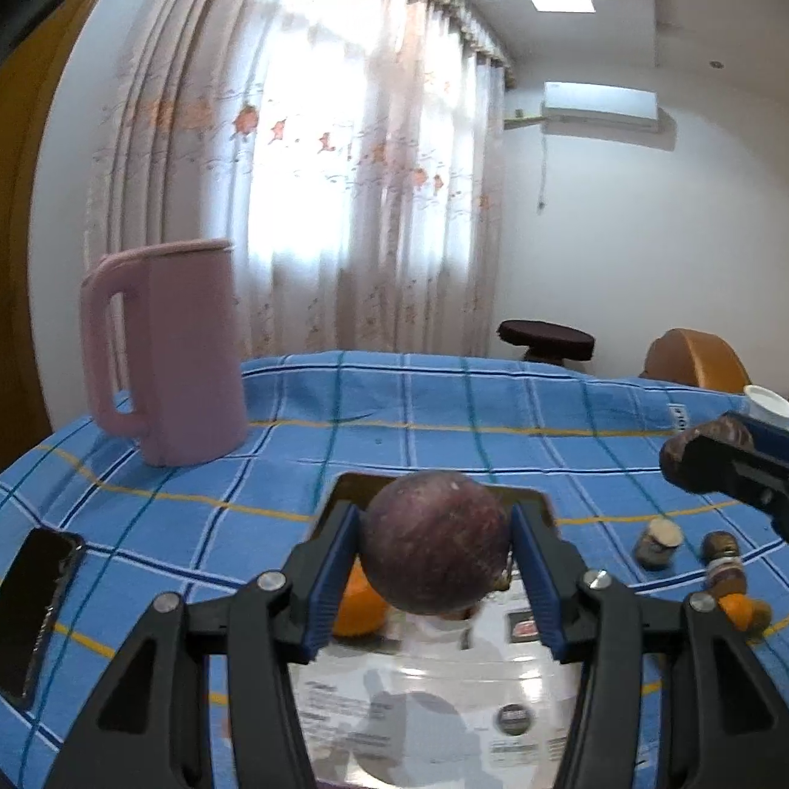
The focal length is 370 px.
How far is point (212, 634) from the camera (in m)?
0.06
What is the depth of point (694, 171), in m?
1.62
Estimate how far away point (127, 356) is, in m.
0.25
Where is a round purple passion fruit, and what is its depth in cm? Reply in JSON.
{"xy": [433, 530], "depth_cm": 9.8}
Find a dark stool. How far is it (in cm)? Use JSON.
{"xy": [551, 343], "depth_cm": 202.3}
